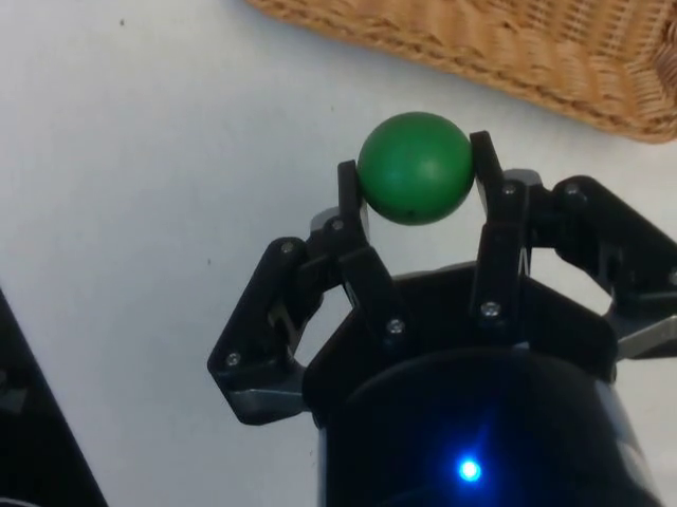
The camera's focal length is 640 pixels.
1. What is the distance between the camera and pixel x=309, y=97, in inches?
17.5
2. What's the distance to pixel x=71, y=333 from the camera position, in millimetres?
563
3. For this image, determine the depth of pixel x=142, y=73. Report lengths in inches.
17.5
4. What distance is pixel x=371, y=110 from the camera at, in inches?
17.5
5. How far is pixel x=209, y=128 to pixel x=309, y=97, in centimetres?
7.6
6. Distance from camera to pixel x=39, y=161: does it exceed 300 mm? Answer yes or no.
Yes.
